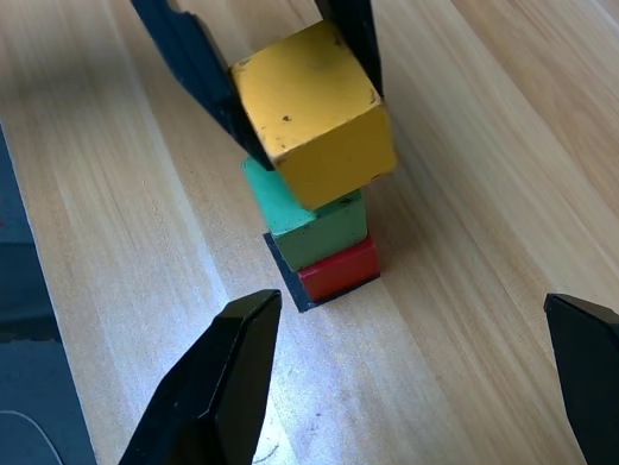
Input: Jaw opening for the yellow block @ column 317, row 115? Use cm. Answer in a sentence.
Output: In reality, the yellow block @ column 317, row 115 is 3.9 cm wide.
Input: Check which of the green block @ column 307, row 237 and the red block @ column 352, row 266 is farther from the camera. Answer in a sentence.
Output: Measured from the camera, the farther of the green block @ column 307, row 237 and the red block @ column 352, row 266 is the red block.
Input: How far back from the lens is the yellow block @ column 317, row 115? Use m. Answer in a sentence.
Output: The z-distance from the camera to the yellow block @ column 317, row 115 is 0.147 m.
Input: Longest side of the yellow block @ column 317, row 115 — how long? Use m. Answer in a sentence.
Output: At full length, the yellow block @ column 317, row 115 measures close to 0.055 m.
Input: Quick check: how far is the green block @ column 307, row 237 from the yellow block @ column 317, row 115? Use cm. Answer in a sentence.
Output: A straight line from the green block @ column 307, row 237 to the yellow block @ column 317, row 115 would be 5.8 cm long.
